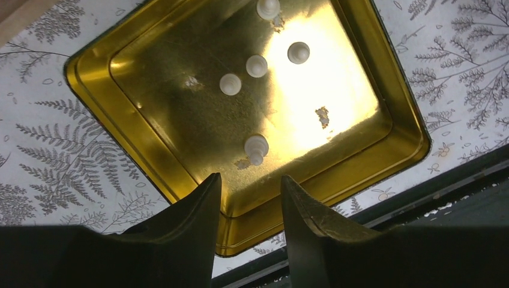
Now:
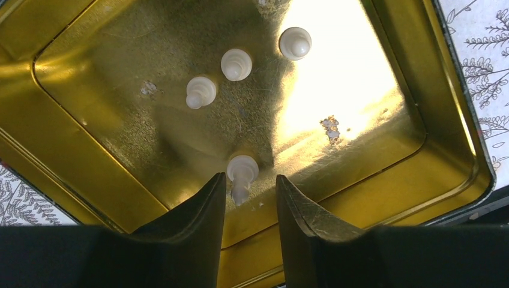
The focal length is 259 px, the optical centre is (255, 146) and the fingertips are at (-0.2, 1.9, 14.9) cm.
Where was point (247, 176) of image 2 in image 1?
[260, 151]
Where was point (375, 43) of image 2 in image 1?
[354, 55]
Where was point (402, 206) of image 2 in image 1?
[375, 170]
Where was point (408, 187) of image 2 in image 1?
[379, 159]
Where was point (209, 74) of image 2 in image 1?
[236, 72]
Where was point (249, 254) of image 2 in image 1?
[256, 220]
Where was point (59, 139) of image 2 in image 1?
[124, 115]
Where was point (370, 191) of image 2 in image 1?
[353, 164]
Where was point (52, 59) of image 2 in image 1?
[123, 58]
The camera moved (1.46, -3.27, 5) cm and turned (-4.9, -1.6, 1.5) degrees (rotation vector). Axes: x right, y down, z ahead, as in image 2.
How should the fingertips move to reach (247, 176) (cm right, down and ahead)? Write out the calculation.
In image 1: (260, 151)
Lens distortion: small
Without the rotation = (260, 151) rotated by (4.9, 1.6, -1.5) degrees = (267, 129)
Shift in y = 129 - 176 = -47 px
Pixels from centre = 129 - 146 = -17 px
Depth = (focal length * move down - pixels from centre * move ahead) / shift = (259 * (-3.27) - (-17) * 5) / (-47) = (-846.93 - (-85)) / (-47) = -761.93 / (-47) = 16.2 cm
Right of the camera = (x - centre x) * depth / focal length = (247 - 255) * 16.2 / 259 = -0.5 cm
Down from the camera = (y - centre y) * depth / focal length = (176 - 146) * 16.2 / 259 = 1.9 cm
From the fingertips = (right, down, depth) - fingertips = (-0.5, 1.9, 16.2) - (-0.2, 1.9, 14.9) = (-0.3, 0.0, 1.3) cm
Between the fingers? maybe
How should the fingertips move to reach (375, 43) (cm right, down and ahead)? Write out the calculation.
In image 1: (354, 55)
Lens distortion: small
Without the rotation = (354, 55) rotated by (4.9, 1.6, -1.5) degrees = (363, 25)
Shift in y = 25 - 43 = -18 px
Pixels from centre = 25 - 146 = -121 px
Depth = (focal length * move down - pixels from centre * move ahead) / shift = (259 * (-3.27) - (-121) * 5) / (-18) = (-846.93 - (-605)) / (-18) = -241.93 / (-18) = 13.4 cm
Right of the camera = (x - centre x) * depth / focal length = (375 - 255) * 13.4 / 259 = 6.2 cm
Down from the camera = (y - centre y) * depth / focal length = (43 - 146) * 13.4 / 259 = -5.3 cm
From the fingertips = (right, down, depth) - fingertips = (6.2, -5.3, 13.4) - (-0.2, 1.9, 14.9) = (6.4, -7.2, -1.5) cm
Between the fingers? no
